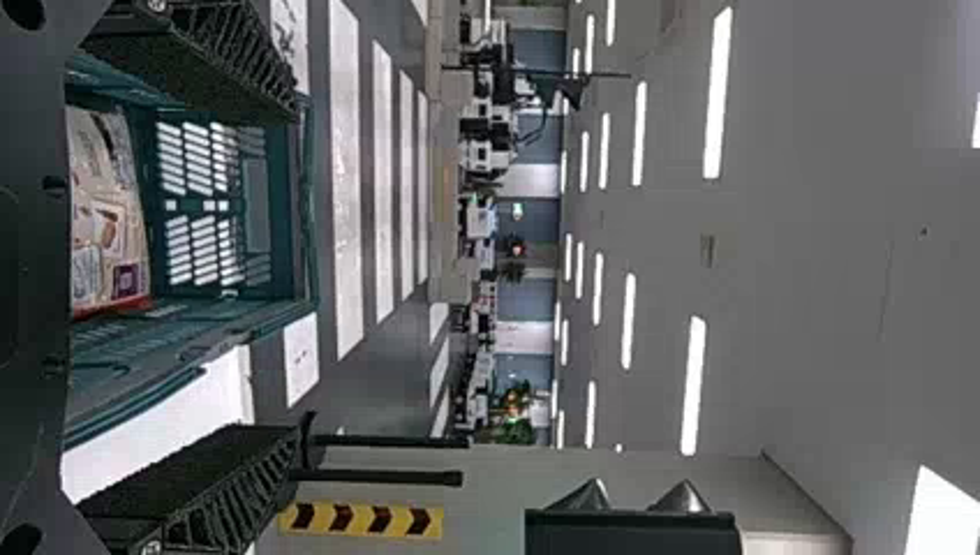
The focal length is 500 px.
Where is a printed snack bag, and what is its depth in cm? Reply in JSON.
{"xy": [109, 253], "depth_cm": 36.3}
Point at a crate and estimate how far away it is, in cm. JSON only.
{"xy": [223, 174], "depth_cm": 47.3}
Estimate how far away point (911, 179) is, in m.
2.01
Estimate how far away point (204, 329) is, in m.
0.37
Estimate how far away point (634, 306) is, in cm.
644.0
